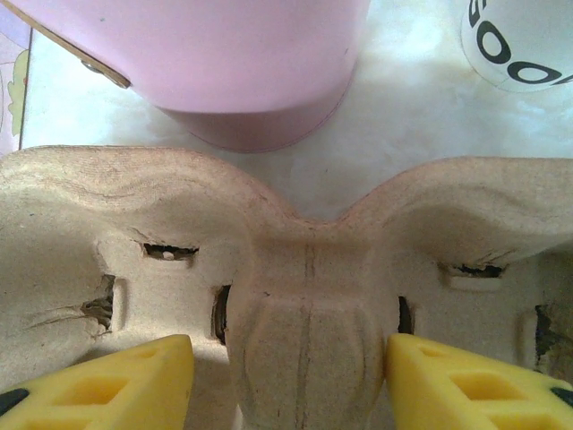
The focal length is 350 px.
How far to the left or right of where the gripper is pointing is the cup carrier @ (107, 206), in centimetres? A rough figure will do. Close to 5 centimetres to the left.
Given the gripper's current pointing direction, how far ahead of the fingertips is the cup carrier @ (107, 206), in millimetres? The cup carrier @ (107, 206): 17 millimetres.
